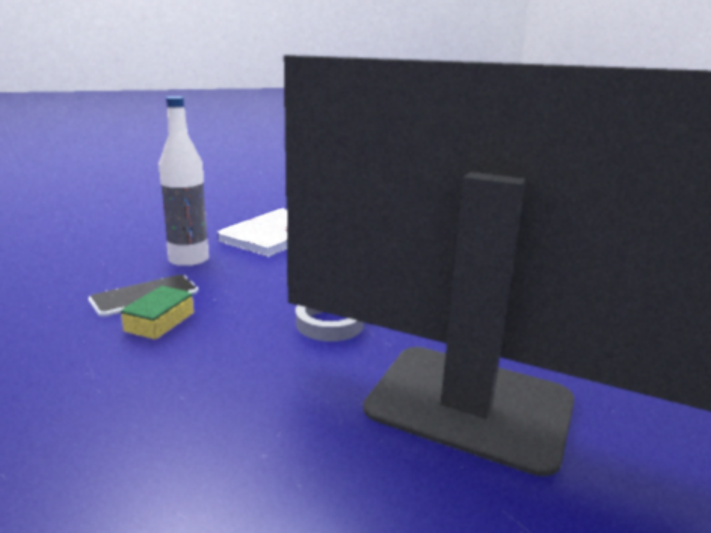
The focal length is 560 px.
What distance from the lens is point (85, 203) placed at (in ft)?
4.556

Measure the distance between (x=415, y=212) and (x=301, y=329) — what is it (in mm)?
291

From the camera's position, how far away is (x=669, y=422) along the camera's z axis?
666 millimetres

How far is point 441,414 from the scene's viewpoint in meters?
0.646

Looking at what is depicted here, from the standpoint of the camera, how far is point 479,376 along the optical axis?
626 mm

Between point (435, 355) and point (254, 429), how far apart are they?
0.266m

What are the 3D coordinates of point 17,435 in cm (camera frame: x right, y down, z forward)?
(-36.6, 18.3, 59.8)

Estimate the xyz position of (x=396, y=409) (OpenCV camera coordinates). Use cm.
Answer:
(4.6, 16.4, 65.0)

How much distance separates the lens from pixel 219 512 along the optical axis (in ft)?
1.692

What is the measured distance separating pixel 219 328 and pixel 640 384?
548mm

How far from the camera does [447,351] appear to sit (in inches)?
24.91

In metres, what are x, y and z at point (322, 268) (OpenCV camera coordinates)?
(-0.042, 0.002, 0.701)

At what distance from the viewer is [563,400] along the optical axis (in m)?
0.679

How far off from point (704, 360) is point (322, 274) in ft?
1.344

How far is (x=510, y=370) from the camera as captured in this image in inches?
28.90

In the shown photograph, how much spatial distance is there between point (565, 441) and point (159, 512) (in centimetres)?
41.7

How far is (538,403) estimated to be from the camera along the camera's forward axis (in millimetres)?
671
